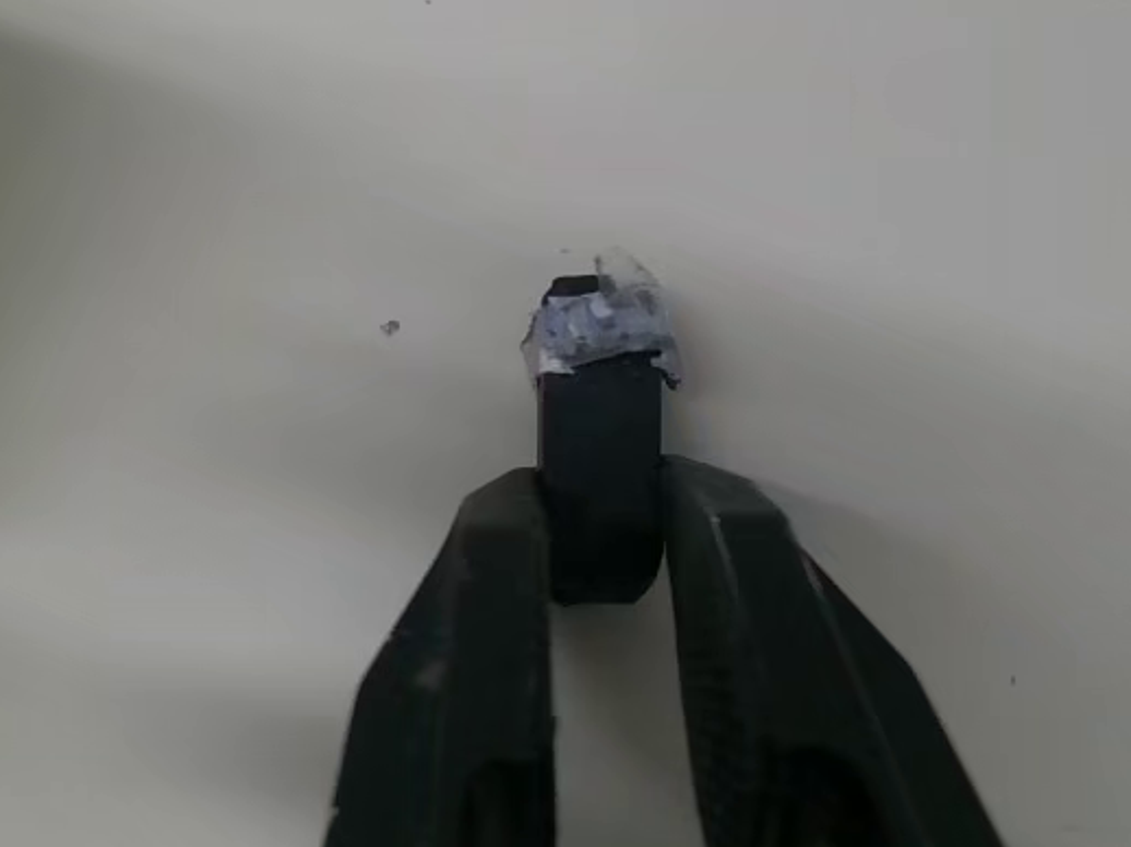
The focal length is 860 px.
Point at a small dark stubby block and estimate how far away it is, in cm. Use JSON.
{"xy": [599, 411], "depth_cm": 9.3}
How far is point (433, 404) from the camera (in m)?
0.106
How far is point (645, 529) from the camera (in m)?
0.092
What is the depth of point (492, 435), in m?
0.106
